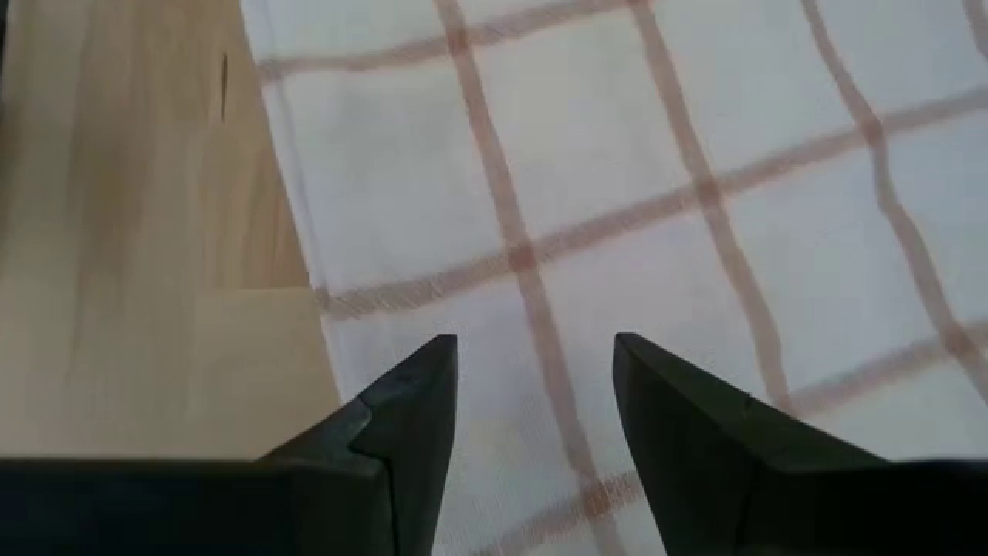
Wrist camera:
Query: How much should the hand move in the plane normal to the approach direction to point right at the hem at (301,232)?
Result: Left by 6.0cm; up by 2.2cm
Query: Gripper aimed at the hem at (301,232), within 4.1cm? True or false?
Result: False
